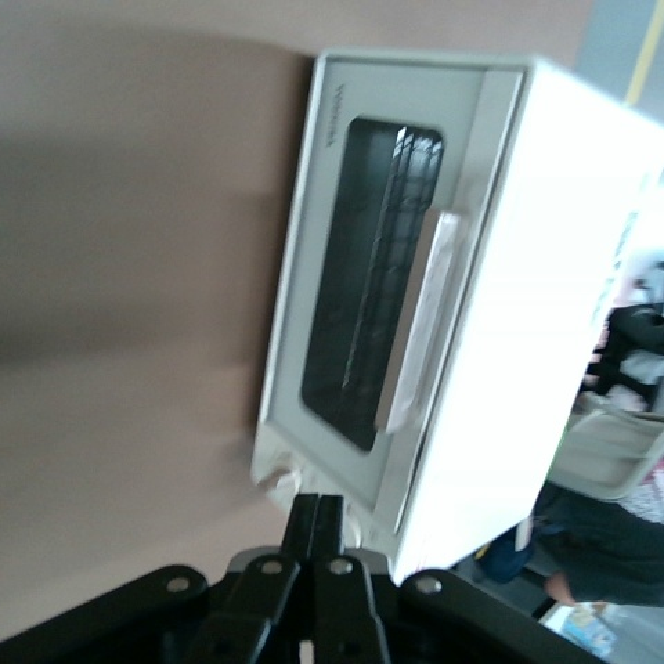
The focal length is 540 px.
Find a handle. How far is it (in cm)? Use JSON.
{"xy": [432, 262], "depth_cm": 28.9}
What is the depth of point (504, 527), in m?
0.474
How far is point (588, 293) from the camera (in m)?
0.398
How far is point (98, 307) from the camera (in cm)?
36.7
